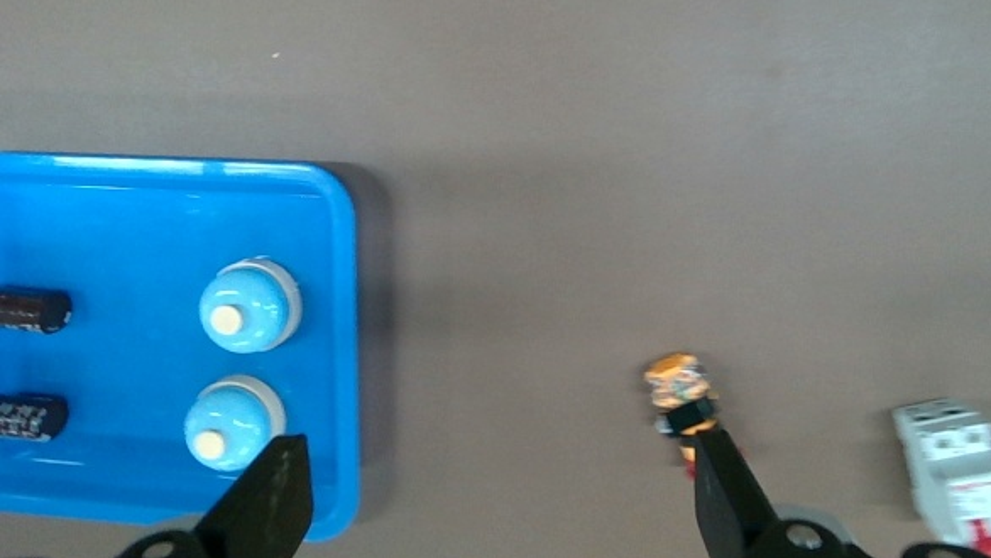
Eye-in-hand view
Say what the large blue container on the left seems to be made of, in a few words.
Smooth, glossy plastic
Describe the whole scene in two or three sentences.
A blue tray on the left of a plain grey surface holds two light blue, rounded objects with white tips and two dark cylindrical objects. On the right, a small orange, multicoloured item and a white circuit breaker lie directly on the surface. The black jaws of a gripper reach in from the bottom edge.
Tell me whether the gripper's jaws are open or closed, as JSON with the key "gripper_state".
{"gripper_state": "open"}
How far must I push the gripper forward so the fingertips line up with the white circuit breaker at (964, 475), in centimeters?
18.6
